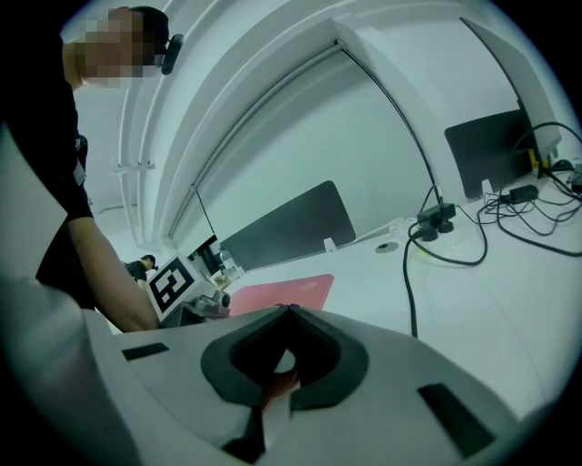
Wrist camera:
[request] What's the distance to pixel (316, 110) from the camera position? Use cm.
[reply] The z-distance from the camera to pixel (316, 110) is 60.7 centimetres.
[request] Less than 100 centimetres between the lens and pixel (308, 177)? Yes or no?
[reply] Yes.
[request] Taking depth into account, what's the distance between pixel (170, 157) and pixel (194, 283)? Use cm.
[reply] Pixel (194, 283) lies at a distance from pixel (170, 157) of about 158.6 centimetres.
